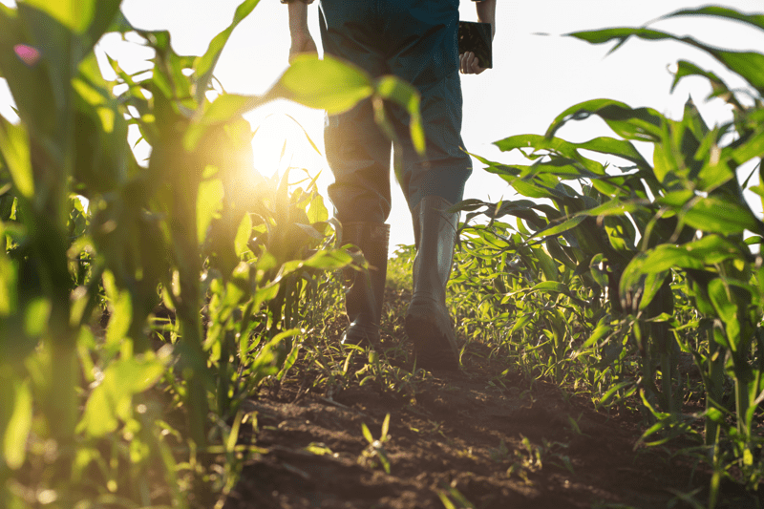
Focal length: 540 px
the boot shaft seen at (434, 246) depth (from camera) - 124 centimetres
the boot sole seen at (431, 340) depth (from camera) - 115 centimetres
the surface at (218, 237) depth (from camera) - 66 centimetres
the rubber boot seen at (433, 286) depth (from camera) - 121 centimetres
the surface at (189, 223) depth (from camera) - 58 centimetres
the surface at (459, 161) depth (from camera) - 133 centimetres
